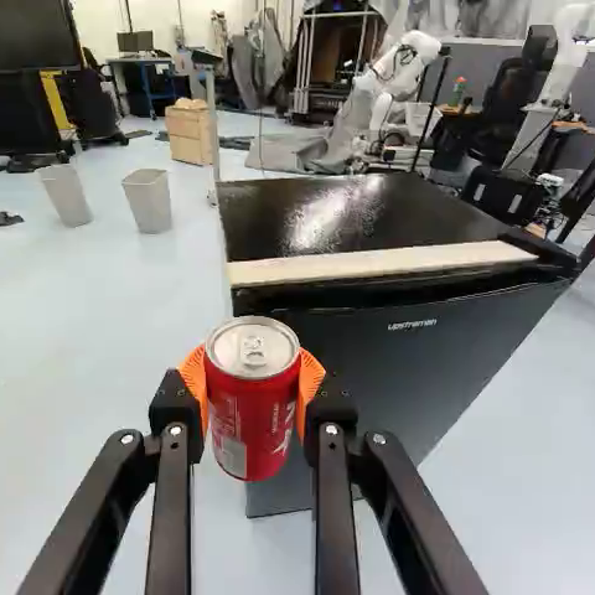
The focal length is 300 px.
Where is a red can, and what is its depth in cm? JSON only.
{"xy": [253, 350], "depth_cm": 17.4}
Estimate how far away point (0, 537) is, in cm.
77.9
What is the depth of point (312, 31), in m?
3.900
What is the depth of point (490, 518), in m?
0.856
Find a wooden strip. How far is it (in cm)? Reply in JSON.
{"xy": [374, 263], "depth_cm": 39.7}
